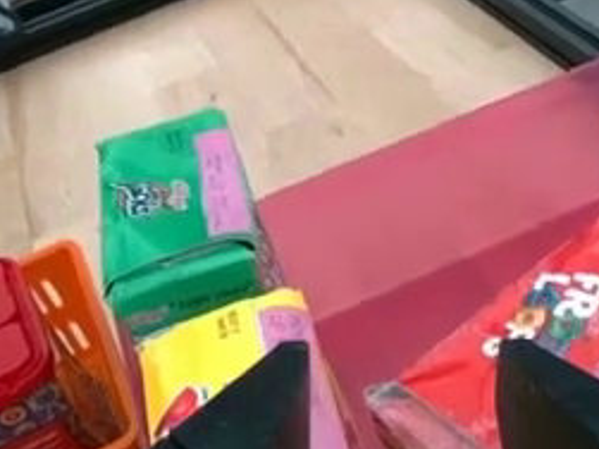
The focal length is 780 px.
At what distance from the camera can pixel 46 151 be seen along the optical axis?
484 mm

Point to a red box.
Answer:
(573, 366)

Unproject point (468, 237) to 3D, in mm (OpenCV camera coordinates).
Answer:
(73, 6, 331)

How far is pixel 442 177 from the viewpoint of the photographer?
31.0 centimetres

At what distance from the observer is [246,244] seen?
0.199 metres

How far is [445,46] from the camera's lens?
0.459 meters

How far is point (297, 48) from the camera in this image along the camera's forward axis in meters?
0.499

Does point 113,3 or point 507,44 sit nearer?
point 507,44

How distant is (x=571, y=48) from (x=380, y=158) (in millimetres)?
168

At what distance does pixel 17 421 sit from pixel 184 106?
0.274 m

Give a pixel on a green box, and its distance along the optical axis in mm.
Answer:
[173, 223], 211 mm

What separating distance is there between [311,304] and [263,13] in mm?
286

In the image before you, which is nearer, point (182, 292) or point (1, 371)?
point (182, 292)

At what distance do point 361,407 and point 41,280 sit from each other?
13.7 centimetres

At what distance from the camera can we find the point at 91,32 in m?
0.582

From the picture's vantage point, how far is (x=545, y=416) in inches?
3.36

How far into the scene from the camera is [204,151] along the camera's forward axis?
23.4 centimetres

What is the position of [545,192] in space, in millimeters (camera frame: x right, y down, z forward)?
(107, -14, 334)

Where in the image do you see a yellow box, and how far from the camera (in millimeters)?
(184, 357), 167 millimeters

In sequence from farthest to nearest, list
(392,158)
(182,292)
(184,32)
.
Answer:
(184,32), (392,158), (182,292)
